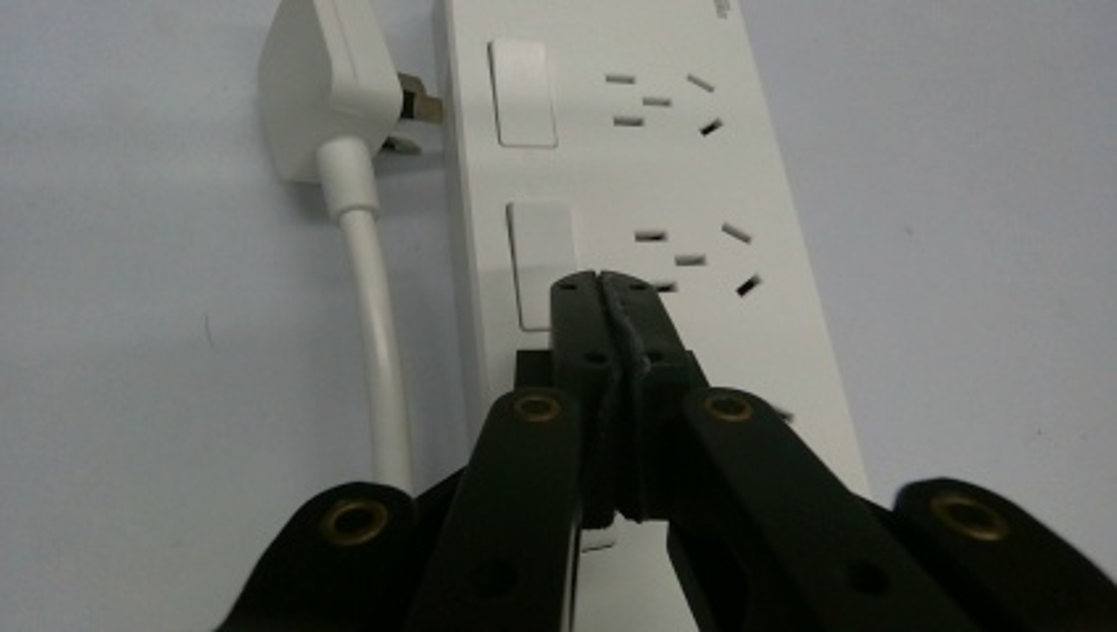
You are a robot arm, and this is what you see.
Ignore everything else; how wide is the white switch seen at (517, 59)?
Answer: 0.5 inches
